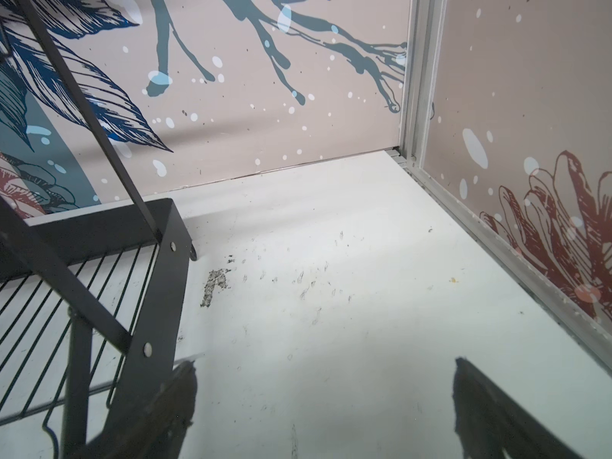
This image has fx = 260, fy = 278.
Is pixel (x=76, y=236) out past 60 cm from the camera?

No.

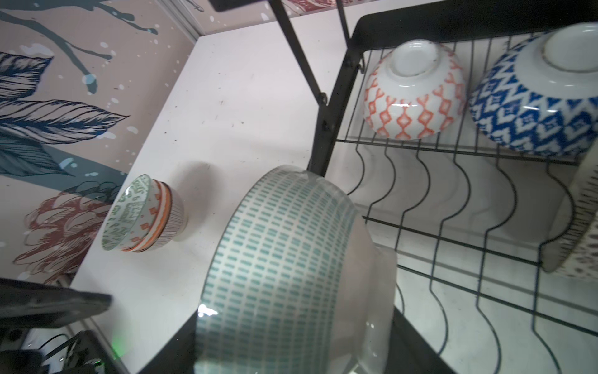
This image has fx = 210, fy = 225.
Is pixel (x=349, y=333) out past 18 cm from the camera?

No.

